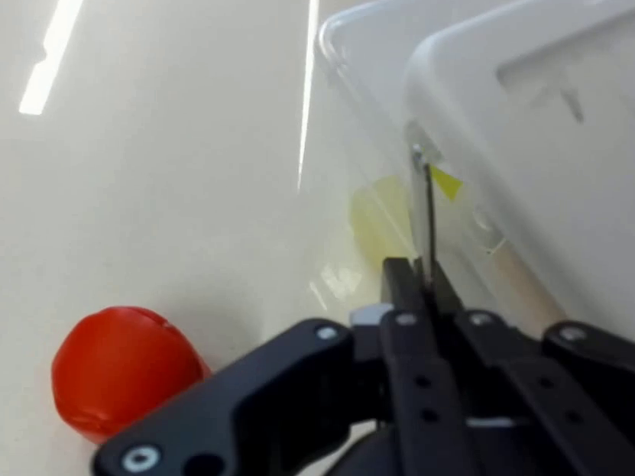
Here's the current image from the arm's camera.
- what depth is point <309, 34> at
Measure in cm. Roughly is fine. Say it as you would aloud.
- Thirty-five centimetres.
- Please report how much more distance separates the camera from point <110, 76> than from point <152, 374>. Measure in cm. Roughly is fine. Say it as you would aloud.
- Twelve centimetres.
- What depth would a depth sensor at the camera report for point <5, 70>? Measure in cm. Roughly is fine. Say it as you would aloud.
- Thirty-two centimetres.
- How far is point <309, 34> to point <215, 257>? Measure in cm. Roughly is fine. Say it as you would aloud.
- Seventeen centimetres.
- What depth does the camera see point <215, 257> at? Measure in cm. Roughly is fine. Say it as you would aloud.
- Twenty-seven centimetres.
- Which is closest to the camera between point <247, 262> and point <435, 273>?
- Point <435, 273>.
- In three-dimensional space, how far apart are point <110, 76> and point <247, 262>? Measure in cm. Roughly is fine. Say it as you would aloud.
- Fourteen centimetres.
